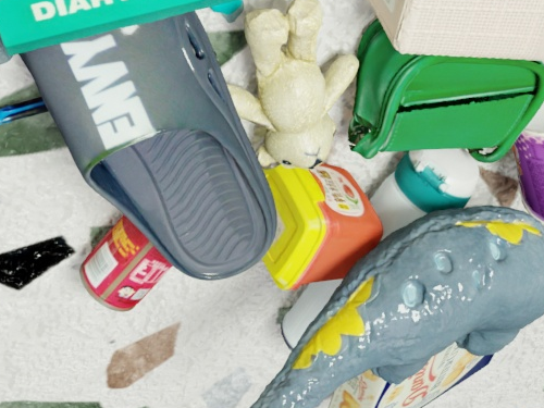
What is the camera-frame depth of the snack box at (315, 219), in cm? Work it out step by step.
Edges: (322, 163), (322, 281)
Physical size across the view ≈ 8.9 cm
Apparent size = 281 - 163 = 118 px
Focal length ≈ 1000 px
Depth = focal length * physical size / apparent size = 1000 * 8.9 / 118 = 75.4 cm
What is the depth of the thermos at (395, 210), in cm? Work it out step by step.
Edges: (280, 324), (477, 163)
Physical size across the view ≈ 21.1 cm
Apparent size = sqrt((477 - 280)^2 + (324 - 163)^2) = 254 px
Depth = focal length * physical size / apparent size = 1000 * 21.1 / 254 = 83.1 cm
